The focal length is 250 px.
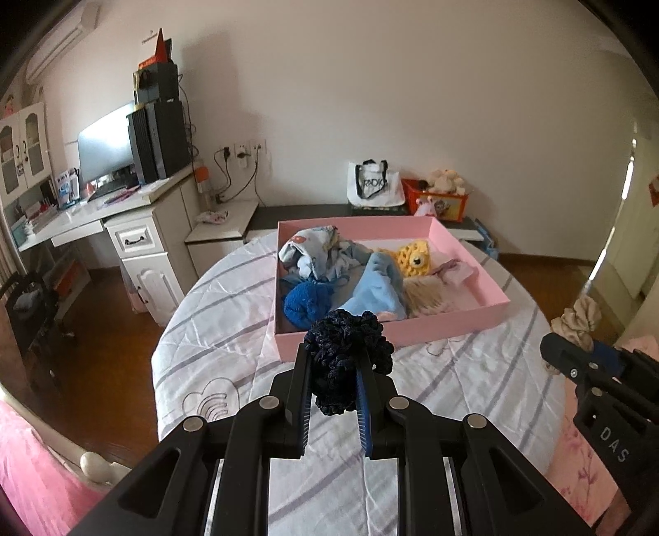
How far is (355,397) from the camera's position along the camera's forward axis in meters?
0.10

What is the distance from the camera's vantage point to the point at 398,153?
47.43 inches

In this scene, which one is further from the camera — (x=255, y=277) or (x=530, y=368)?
(x=255, y=277)

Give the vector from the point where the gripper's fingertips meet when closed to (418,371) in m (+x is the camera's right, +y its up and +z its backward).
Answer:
(0.095, -0.054, -0.123)

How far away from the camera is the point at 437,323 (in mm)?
262

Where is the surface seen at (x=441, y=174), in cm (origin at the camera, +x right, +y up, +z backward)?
(59.4, 61.5, -118.2)

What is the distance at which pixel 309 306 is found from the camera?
26.2 cm

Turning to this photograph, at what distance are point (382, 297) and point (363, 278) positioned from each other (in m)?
0.04

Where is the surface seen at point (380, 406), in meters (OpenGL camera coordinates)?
(0.016, -0.037, -0.074)

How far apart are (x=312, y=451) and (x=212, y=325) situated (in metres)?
0.20

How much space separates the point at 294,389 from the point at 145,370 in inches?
53.77

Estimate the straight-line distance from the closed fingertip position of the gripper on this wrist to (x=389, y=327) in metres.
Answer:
0.14

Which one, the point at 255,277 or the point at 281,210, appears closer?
the point at 255,277

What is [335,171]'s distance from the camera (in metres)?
1.26

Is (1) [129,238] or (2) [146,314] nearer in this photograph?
(1) [129,238]

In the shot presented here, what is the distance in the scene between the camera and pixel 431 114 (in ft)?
3.46

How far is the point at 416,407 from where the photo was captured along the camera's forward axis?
0.07m

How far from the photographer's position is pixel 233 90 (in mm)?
915

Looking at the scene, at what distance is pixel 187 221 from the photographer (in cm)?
107.3

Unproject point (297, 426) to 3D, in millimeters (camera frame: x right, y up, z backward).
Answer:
(-10, -41, -67)

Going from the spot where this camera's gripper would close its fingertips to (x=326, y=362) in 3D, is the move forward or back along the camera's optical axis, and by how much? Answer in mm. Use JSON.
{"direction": "back", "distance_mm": 28}

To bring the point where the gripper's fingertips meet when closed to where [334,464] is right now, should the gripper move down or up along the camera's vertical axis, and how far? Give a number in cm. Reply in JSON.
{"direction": "down", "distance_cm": 11.5}

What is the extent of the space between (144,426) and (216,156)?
138.5cm

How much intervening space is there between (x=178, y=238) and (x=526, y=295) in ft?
4.11

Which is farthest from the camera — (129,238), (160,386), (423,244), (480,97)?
(480,97)

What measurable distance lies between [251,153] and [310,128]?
0.34 metres

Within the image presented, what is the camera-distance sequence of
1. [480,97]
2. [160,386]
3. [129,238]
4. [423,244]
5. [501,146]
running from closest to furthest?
[160,386] < [423,244] < [129,238] < [480,97] < [501,146]
